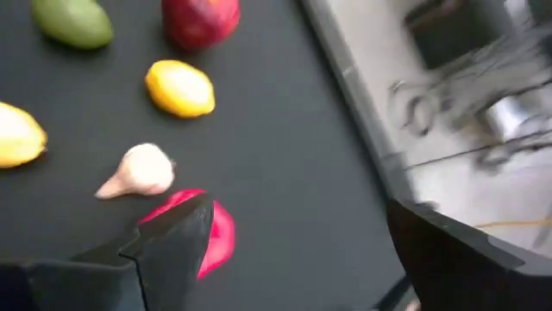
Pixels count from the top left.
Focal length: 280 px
**Question:** If I flick the garlic bulb at pixel x=144, y=174 sideways toward whichever left-or-right border of the image is farthest, does it go left or right?
**Answer:** right

**Question:** From the camera's perspective, should a hand pushing the red pepper at pixel x=219, y=251 sideways away from the gripper start on its left or right side?
**Answer:** right

**Question:** When the garlic bulb at pixel x=144, y=174 is dragged toward the photo's centre, which side of it trails, left or right?
**Answer:** left

